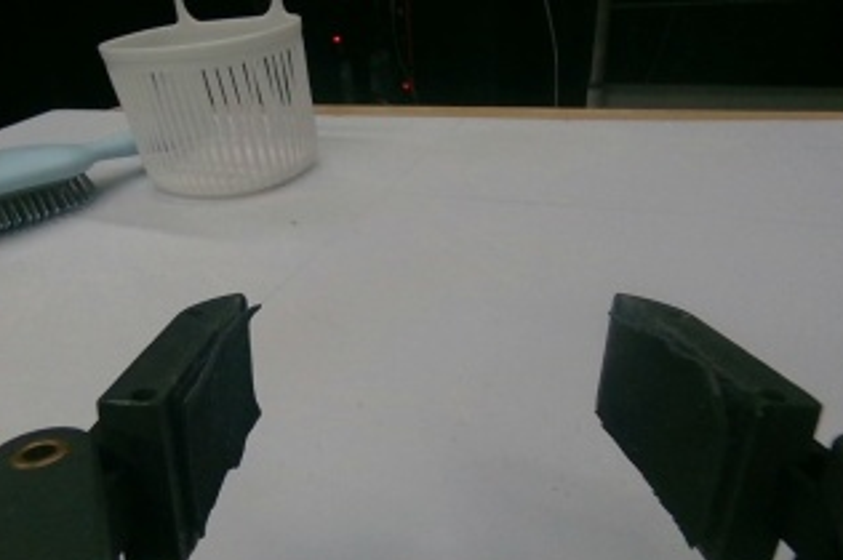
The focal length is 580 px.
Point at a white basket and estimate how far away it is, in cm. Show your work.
Position in the image: (209, 81)
Edge pixels: (127, 109), (306, 83)
Size in pixels = sqrt((306 - 127)^2 + (109 - 83)^2) = 181 px
True size: about 11.3 cm
Depth = focal length * true size / size in pixels = 580 * 11.3 / 181 = 36.2 cm
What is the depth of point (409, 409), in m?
0.200
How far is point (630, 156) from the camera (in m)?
0.358
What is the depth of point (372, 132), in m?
0.463
